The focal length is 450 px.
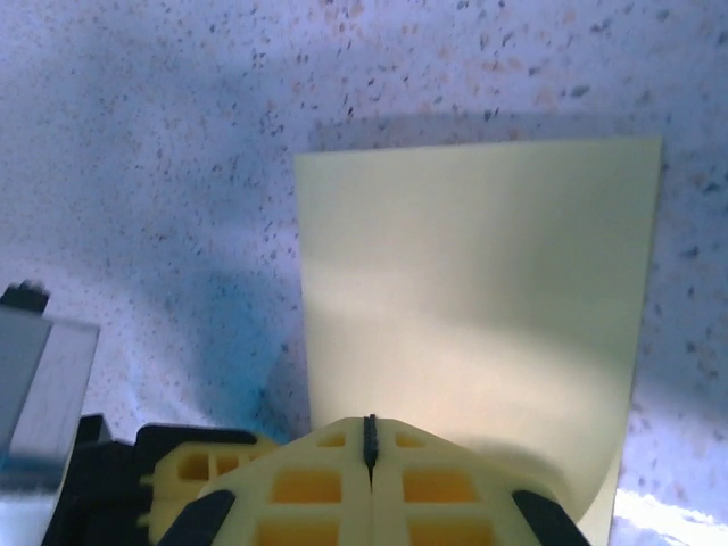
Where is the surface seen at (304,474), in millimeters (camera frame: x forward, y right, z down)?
(70, -10, 31)

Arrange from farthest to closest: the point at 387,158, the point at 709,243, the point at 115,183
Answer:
the point at 115,183 → the point at 387,158 → the point at 709,243

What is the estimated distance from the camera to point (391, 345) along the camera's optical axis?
0.139 meters

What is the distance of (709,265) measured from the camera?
0.088m

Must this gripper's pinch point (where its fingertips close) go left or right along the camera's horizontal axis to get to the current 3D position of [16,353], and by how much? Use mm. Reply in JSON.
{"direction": "left", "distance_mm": 70}

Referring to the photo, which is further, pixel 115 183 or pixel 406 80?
pixel 115 183

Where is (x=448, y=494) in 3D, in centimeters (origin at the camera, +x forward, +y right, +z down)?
(7.1, 1.3, 3.5)

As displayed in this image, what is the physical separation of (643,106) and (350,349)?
104 mm

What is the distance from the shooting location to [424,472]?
0.070 m

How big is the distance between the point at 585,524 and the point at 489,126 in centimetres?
10.3

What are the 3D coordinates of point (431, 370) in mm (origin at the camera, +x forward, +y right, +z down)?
(132, 19, 27)

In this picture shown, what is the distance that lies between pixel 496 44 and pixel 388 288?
7.1 cm

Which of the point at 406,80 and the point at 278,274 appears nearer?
the point at 406,80

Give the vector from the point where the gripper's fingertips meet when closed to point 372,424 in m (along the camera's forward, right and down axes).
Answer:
(-0.007, 0.000, -0.006)

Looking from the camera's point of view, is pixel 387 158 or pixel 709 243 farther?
pixel 387 158

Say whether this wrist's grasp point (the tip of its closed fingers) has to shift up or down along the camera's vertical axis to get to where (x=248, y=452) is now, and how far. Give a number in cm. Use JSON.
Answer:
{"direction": "down", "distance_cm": 2.6}

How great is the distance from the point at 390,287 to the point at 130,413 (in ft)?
0.692

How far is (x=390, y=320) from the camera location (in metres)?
0.138

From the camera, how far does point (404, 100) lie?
0.407 feet

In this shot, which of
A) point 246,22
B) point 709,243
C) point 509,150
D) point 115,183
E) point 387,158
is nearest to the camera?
point 709,243

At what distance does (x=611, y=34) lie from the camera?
9.3cm

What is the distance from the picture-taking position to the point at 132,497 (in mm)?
126

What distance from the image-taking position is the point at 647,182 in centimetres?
9.3

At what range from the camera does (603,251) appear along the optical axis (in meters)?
0.100

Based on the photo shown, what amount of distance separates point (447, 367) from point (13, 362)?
102 mm

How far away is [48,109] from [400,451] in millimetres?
312

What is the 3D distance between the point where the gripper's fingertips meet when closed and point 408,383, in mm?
46
